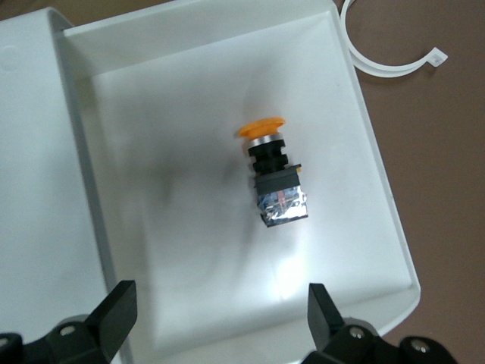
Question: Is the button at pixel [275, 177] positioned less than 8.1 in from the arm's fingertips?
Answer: yes

